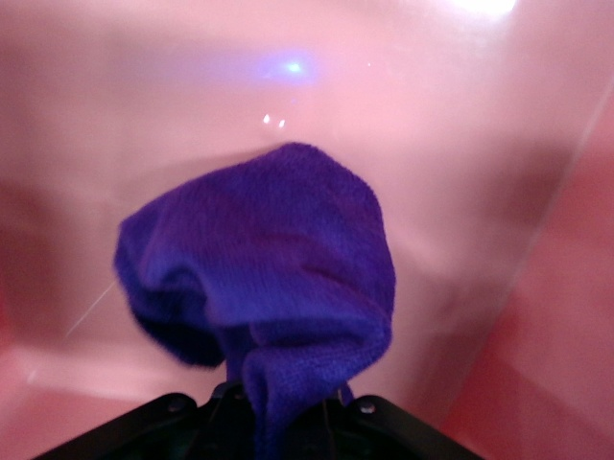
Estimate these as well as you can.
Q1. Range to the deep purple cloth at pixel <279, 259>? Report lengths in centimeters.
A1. 10.3 cm

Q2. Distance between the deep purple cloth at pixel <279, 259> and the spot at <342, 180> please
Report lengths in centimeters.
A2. 3.8 cm

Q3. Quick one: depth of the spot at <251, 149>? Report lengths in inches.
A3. 5.2 in

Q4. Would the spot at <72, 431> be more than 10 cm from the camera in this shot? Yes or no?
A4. yes

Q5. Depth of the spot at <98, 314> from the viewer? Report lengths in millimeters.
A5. 167 mm

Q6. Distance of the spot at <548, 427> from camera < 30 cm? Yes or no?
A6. yes

